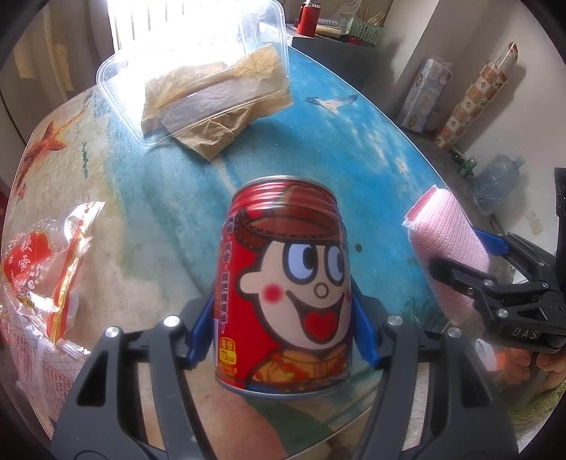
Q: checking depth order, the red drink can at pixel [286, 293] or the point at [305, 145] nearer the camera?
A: The red drink can at pixel [286, 293].
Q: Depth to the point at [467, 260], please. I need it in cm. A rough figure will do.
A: Roughly 12 cm.
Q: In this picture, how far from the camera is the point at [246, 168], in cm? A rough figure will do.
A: Roughly 18 cm.
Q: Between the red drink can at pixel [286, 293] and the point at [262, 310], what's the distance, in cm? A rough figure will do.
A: Roughly 1 cm.
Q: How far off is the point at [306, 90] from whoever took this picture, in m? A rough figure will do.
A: Roughly 0.27 m.
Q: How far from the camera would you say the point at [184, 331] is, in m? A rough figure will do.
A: Roughly 0.07 m.
